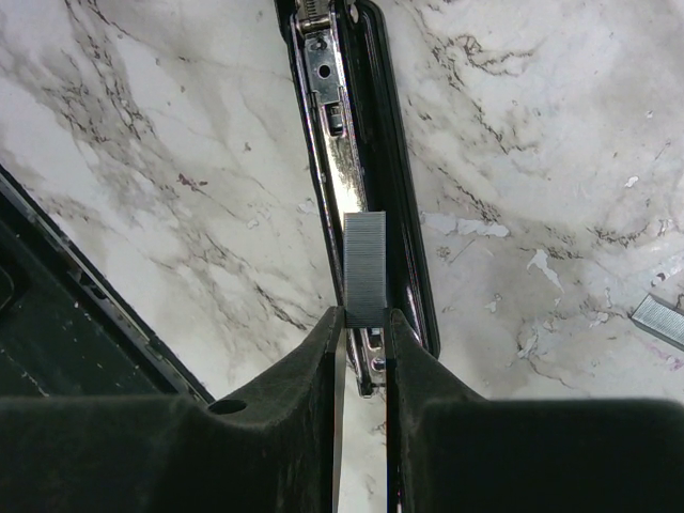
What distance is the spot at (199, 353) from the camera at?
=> 24.4 cm
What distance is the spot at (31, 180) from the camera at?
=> 24.1 cm
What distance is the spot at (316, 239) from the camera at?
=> 20.5 cm
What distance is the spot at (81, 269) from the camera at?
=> 25.6 cm
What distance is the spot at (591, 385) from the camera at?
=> 18.8 cm
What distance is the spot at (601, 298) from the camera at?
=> 17.6 cm
